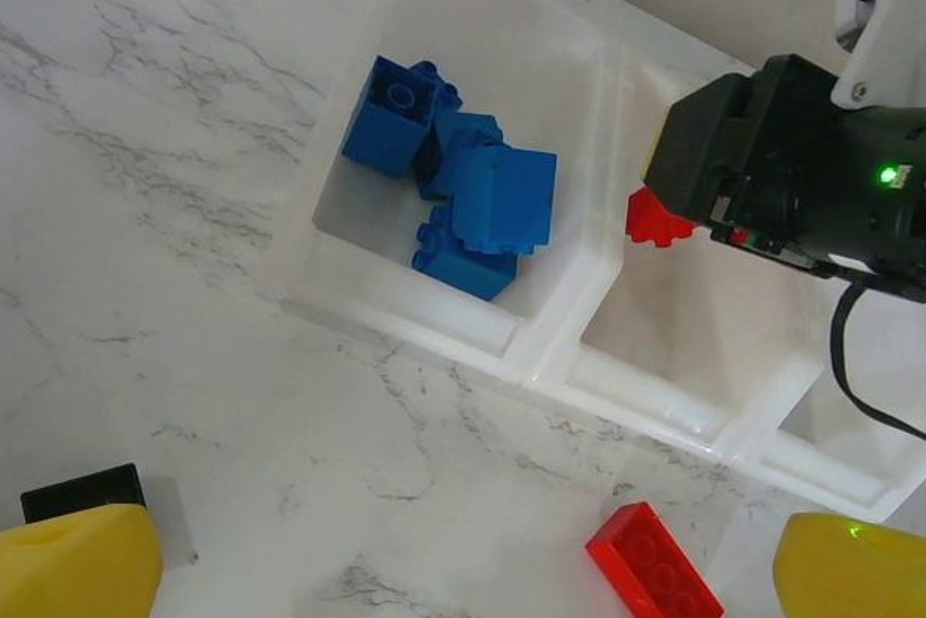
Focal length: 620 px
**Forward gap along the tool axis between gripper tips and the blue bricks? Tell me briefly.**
It's 192mm.

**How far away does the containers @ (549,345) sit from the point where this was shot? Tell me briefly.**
265mm from the camera.

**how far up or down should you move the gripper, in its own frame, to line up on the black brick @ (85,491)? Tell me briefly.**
You'd move 60mm down.

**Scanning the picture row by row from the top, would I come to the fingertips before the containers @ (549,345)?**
No.

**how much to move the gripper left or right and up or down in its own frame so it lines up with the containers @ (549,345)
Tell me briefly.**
The gripper should go 34mm to the right and 56mm down.

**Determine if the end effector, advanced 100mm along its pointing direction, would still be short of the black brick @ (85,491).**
no

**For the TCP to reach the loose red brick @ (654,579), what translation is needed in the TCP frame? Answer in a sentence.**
The loose red brick @ (654,579) is 85mm to the right, 155mm down and 124mm forward.

